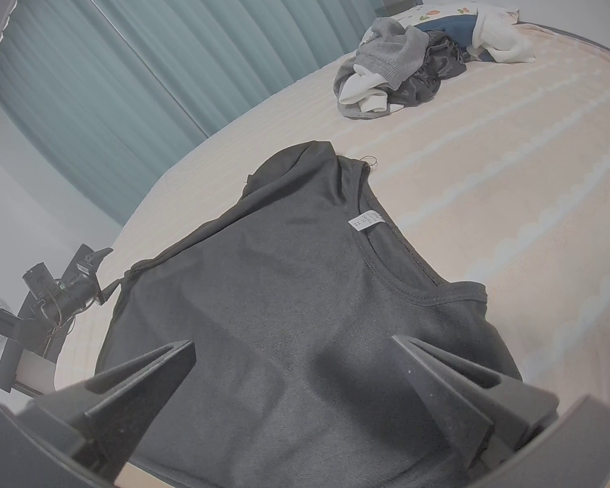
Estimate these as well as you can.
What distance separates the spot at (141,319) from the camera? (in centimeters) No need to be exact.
approx. 29 centimeters
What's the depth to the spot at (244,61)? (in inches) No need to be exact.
approx. 43 inches
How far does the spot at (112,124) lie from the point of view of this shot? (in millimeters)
approx. 1201 millimeters
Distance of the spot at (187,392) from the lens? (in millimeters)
approx. 176 millimeters
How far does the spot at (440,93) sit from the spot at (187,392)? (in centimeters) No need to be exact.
approx. 56 centimeters
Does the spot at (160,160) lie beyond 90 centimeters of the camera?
yes
